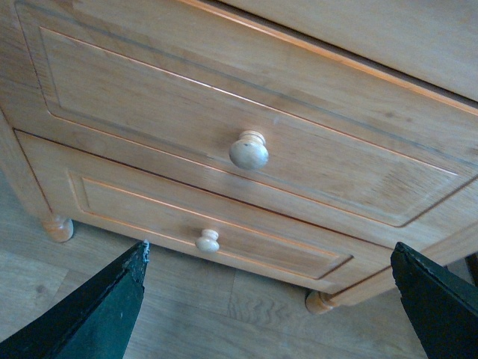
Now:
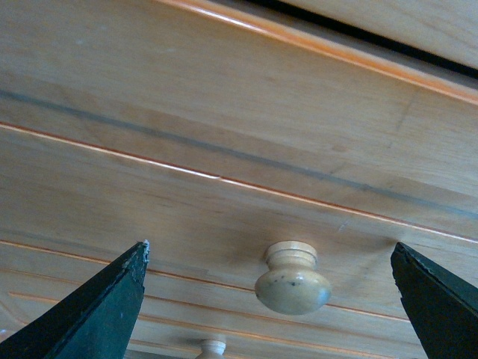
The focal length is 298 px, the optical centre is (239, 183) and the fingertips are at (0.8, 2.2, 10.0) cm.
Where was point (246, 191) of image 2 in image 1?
[225, 95]
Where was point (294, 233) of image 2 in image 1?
[252, 125]
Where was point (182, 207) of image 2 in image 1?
[195, 105]
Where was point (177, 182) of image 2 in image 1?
[193, 89]
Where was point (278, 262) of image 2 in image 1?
[242, 138]
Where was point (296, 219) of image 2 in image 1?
[252, 115]
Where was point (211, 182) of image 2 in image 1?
[209, 89]
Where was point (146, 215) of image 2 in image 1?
[176, 110]
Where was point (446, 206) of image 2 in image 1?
[322, 109]
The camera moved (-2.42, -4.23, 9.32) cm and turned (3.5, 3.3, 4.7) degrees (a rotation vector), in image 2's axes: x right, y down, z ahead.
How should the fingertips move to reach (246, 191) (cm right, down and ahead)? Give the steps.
In image 1: (225, 95)
Lens distortion: small
Without the rotation = (225, 95) rotated by (-3.5, -3.3, -4.7) degrees = (202, 116)
Disparity in y = 116 - 191 = -75 px
Pixels from centre = 116 - 183 = -67 px
Depth = (focal length * move down - pixels from centre * move ahead) / disparity = (298 * (-4.23) - (-67) * 9.32) / (-75) = (-1260.54 - (-624.44)) / (-75) = -636.1 / (-75) = 8.5 cm
Right of the camera = (x - centre x) * depth / focal length = (246 - 239) * 8.5 / 298 = 0.2 cm
Down from the camera = (y - centre y) * depth / focal length = (191 - 183) * 8.5 / 298 = 0.2 cm
From the fingertips = (right, down, depth) - fingertips = (0.2, 0.2, 8.5) - (0.8, 2.2, 10.0) = (-0.6, -2.0, -1.5) cm
If I closed now, would that point be between the fingertips? no
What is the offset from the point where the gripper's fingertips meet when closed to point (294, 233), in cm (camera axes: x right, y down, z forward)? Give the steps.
In image 1: (252, 125)
Lens distortion: small
Without the rotation = (252, 125) rotated by (-3.5, -3.3, -4.7) degrees = (231, 144)
Disparity in y = 144 - 233 = -89 px
Pixels from centre = 144 - 183 = -39 px
Depth = (focal length * move down - pixels from centre * move ahead) / disparity = (298 * (-4.23) - (-39) * 9.32) / (-89) = (-1260.54 - (-363.48)) / (-89) = -897.06 / (-89) = 10.1 cm
Right of the camera = (x - centre x) * depth / focal length = (294 - 239) * 10.1 / 298 = 1.9 cm
Down from the camera = (y - centre y) * depth / focal length = (233 - 183) * 10.1 / 298 = 1.7 cm
From the fingertips = (right, down, depth) - fingertips = (1.9, 1.7, 10.1) - (0.8, 2.2, 10.0) = (1.1, -0.5, 0.1) cm
If I closed now, would that point be between the fingertips? yes
